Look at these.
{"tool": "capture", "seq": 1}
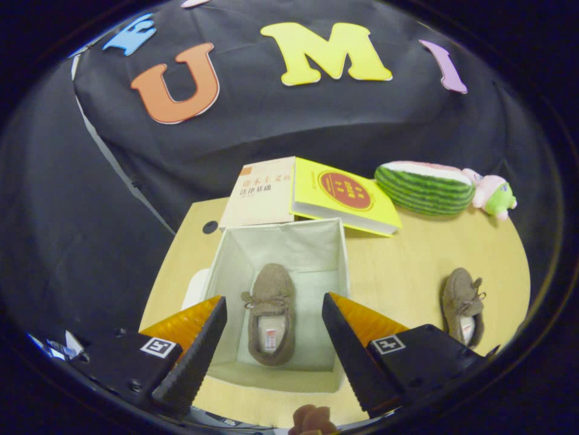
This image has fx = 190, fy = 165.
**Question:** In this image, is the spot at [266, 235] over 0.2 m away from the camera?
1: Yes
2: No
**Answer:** 1

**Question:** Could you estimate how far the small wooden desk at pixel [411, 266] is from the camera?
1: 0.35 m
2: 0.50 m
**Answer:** 1

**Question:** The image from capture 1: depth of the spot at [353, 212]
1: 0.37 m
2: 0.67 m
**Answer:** 1

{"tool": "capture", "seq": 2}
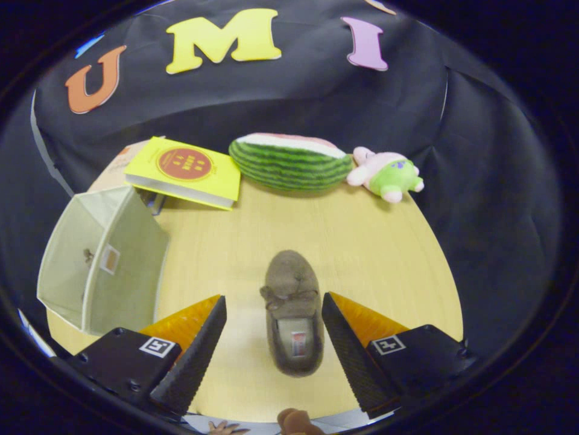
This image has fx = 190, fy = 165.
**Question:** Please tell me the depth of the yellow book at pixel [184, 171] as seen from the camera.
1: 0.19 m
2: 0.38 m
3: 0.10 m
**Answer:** 2

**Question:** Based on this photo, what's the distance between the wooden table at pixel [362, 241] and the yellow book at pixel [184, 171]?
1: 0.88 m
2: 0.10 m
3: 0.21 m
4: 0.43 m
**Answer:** 4

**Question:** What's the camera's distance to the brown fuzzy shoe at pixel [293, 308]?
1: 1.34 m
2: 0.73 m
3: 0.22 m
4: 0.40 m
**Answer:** 3

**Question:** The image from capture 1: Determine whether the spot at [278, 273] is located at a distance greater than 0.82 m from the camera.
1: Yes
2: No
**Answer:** 2

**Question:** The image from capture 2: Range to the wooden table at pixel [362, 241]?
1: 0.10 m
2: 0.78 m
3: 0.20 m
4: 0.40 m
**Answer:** 4

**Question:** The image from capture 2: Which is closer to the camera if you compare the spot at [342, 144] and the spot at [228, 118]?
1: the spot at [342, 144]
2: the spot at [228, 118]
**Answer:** 2

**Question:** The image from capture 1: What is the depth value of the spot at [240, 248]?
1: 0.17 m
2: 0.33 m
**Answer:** 2

